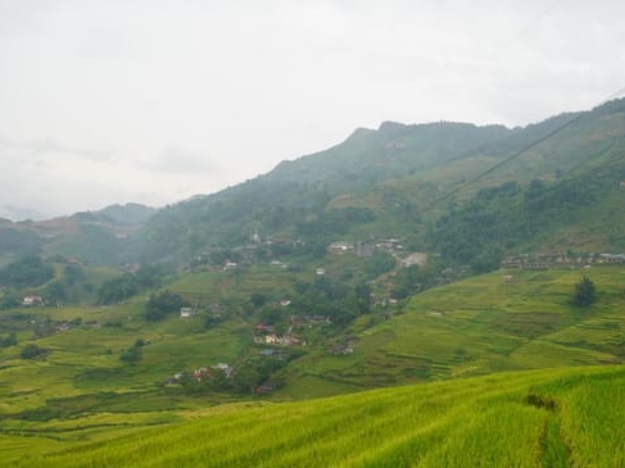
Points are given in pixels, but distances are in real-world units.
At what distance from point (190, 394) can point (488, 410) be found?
70035 mm

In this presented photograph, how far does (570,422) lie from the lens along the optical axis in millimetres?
8451

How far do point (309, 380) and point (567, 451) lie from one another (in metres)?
65.7

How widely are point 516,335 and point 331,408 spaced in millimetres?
61798

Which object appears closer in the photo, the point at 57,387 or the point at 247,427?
the point at 247,427

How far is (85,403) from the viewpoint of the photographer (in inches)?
2750

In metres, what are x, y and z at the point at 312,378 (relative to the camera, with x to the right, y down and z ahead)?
(0.66, 23.57, 69.92)

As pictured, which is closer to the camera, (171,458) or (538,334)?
(171,458)

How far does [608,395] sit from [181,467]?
10278 millimetres

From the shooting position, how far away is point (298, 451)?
8938 millimetres

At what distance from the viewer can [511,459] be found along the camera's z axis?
6761mm

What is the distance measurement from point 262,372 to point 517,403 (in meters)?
69.4

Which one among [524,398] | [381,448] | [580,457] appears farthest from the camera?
[524,398]

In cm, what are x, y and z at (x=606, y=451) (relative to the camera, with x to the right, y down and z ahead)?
(491, 367, 658)

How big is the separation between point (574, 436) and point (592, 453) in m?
1.03

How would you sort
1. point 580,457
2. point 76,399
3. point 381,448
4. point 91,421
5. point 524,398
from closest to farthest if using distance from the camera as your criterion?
point 580,457 < point 381,448 < point 524,398 < point 91,421 < point 76,399

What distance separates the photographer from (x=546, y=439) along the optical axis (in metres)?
8.00

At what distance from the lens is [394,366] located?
6398 centimetres

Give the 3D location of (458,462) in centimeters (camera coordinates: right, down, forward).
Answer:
(242, 378, 677)

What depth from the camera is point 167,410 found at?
208 feet

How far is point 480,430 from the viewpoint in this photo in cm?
829

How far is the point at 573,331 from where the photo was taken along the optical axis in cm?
6047

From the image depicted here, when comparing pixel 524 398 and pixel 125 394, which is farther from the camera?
pixel 125 394
